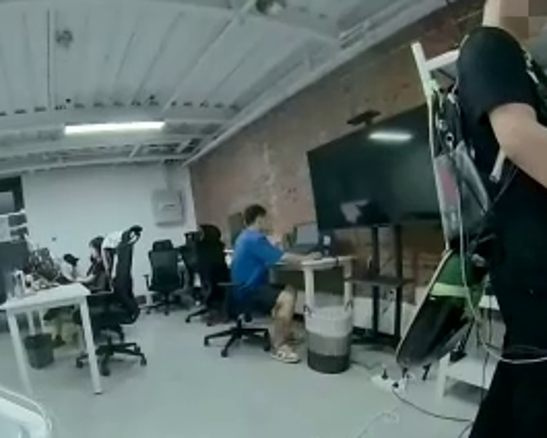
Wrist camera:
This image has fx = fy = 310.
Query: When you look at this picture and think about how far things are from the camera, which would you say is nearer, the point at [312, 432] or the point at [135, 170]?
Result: point at [312, 432]
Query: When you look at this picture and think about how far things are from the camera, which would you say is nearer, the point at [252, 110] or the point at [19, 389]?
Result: point at [19, 389]
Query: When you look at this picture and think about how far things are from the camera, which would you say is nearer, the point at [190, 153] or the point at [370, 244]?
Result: point at [370, 244]
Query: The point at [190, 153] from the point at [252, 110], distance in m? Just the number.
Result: 1.68
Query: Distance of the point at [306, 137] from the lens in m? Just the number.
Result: 3.55
